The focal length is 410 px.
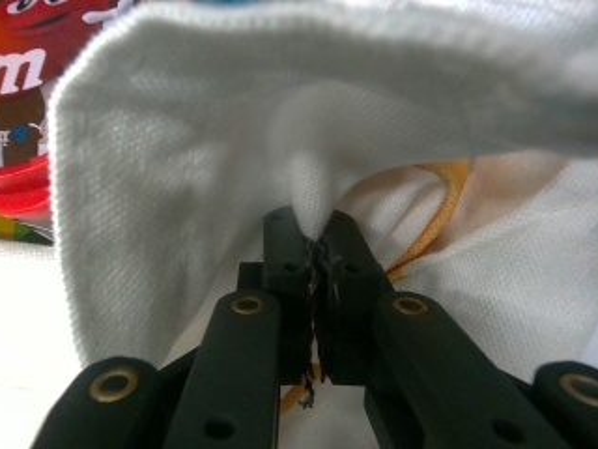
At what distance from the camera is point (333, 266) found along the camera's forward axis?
0.260ft

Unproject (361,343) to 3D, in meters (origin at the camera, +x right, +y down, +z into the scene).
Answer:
(0.012, 0.022, 0.077)

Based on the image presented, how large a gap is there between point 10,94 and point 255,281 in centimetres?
5.8

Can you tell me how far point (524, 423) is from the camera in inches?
1.94

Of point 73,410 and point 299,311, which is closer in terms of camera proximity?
point 73,410

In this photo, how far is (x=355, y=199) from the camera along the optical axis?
0.094m

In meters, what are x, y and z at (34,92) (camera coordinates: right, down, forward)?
(-0.043, -0.022, 0.062)

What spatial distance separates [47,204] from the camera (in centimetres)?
5.9

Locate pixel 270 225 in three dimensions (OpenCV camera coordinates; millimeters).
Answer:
(-7, 0, 90)

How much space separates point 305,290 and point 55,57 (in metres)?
0.064

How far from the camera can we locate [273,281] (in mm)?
75

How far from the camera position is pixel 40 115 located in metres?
0.056

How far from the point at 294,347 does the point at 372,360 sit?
0.049 ft

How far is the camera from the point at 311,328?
0.270 feet

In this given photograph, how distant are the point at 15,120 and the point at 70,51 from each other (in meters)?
0.015

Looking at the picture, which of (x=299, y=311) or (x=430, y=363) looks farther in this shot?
(x=299, y=311)

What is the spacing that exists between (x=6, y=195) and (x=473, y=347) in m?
0.081

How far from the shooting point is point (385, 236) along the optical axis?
9.0 cm

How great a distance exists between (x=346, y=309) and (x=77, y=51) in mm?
64

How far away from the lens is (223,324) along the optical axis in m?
0.065
